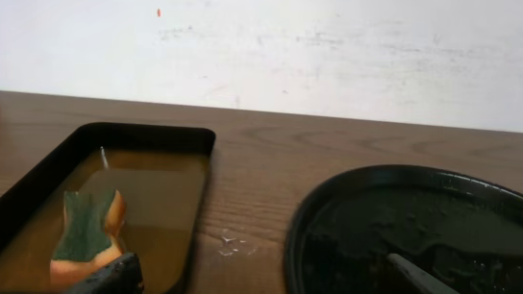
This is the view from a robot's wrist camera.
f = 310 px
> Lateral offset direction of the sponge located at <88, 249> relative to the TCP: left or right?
Left, I think.
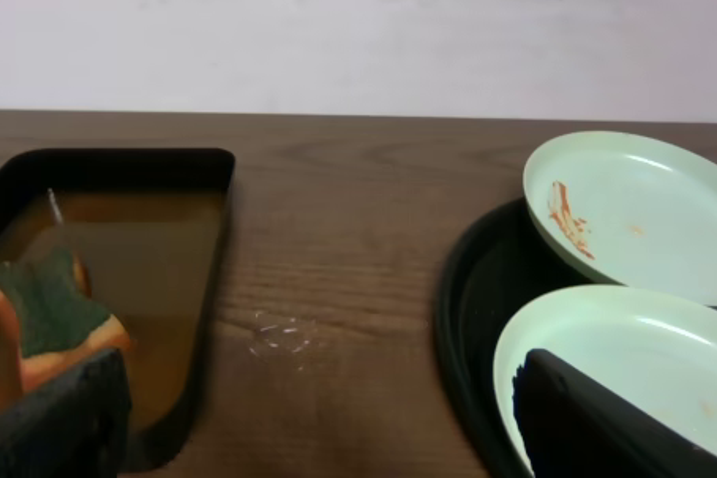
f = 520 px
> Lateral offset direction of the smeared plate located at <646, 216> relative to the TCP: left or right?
Right, I think.
